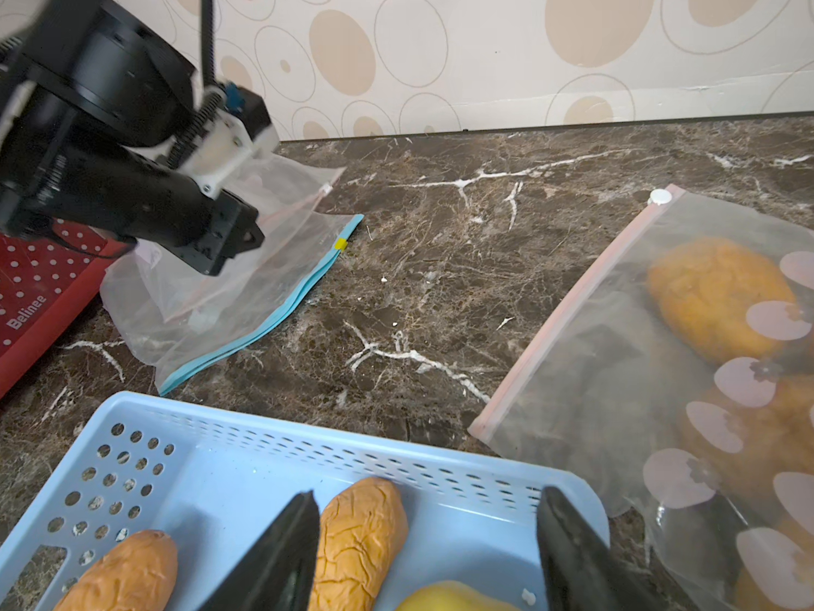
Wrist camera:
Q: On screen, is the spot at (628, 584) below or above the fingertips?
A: The spot at (628, 584) appears below the fingertips in the photo.
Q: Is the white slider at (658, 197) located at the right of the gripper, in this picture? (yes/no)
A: Yes.
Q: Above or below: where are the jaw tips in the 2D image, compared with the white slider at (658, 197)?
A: In the 2D image, the jaw tips are below the white slider at (658, 197).
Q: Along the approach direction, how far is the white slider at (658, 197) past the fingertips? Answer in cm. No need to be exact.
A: Around 24 centimetres to go.
